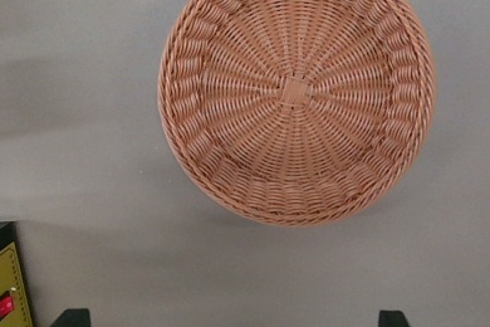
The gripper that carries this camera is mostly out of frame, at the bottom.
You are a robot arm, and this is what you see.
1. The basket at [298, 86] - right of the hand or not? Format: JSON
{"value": true}
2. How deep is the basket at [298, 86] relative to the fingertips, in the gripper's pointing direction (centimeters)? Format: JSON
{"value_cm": 40.7}
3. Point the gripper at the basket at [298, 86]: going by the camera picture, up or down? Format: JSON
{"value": "up"}
